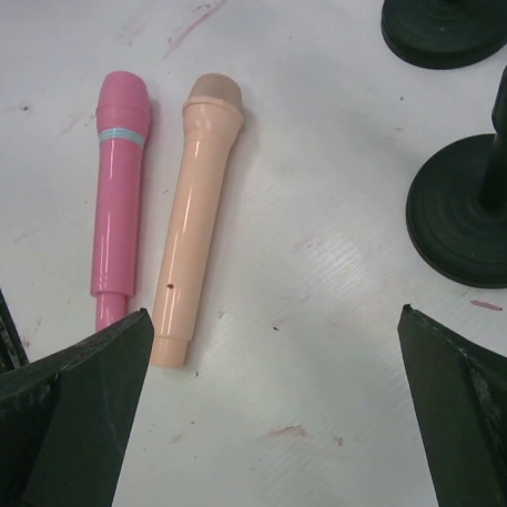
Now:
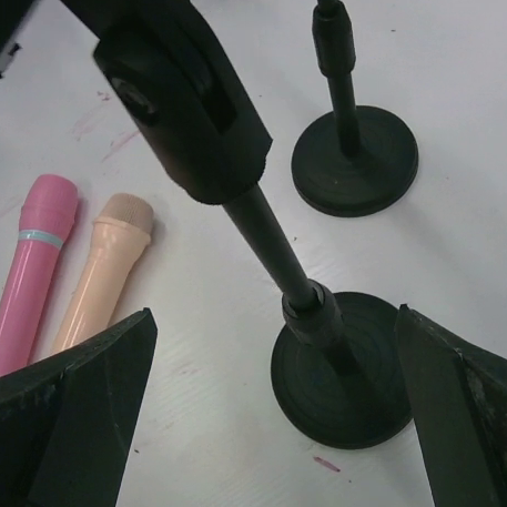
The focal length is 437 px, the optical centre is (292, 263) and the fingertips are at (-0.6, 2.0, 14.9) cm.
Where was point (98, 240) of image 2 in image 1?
[194, 123]
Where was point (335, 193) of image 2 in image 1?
[442, 41]
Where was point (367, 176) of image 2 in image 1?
[475, 18]
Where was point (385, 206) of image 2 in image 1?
[498, 48]
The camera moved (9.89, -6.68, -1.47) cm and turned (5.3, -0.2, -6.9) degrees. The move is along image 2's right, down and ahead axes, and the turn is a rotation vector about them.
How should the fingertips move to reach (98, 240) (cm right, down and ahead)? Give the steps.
Match in image 1: (194, 123)
Lens distortion: small
With the camera's turn undone = (194, 123) rotated by (-5.3, 0.2, 6.9) degrees = (213, 156)
Disparity in x = 213 - 98 = 115 px
Pixels from centre = 213 - 292 = -79 px
Depth = (focal length * move right - pixels from centre * move ahead) / disparity = (437 * 9.89 - (-79) * (-1.47)) / 115 = (4321.93 - 116.13) / 115 = 4205.8 / 115 = 36.6 cm
Right of the camera: about -16.4 cm
Down from the camera: about -1.9 cm
Offset = (right, down, depth) - fingertips = (-16.4, -1.9, 36.6) - (-0.6, 2.0, 14.9) = (-15.8, -3.9, 21.7) cm
If I closed now, would that point be between the fingertips? no
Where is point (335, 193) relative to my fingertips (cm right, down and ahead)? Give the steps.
Match in image 1: (442, 41)
Lens distortion: small
With the camera's turn undone = (442, 41) rotated by (-5.3, 0.2, 6.9) degrees = (460, 108)
Disparity in x = 460 - 335 = 125 px
Pixels from centre = 460 - 292 = 168 px
Depth = (focal length * move right - pixels from centre * move ahead) / disparity = (437 * 9.89 - 168 * (-1.47)) / 125 = (4321.93 - (-246.96)) / 125 = 4568.89 / 125 = 36.6 cm
Right of the camera = (x - centre x) * depth / focal length = (335 - 292) * 36.6 / 437 = 3.6 cm
Down from the camera = (y - centre y) * depth / focal length = (193 - 263) * 36.6 / 437 = -5.9 cm
Offset = (right, down, depth) - fingertips = (3.6, -5.9, 36.6) - (-0.6, 2.0, 14.9) = (4.2, -7.9, 21.7) cm
If I closed now, would that point be between the fingertips? no
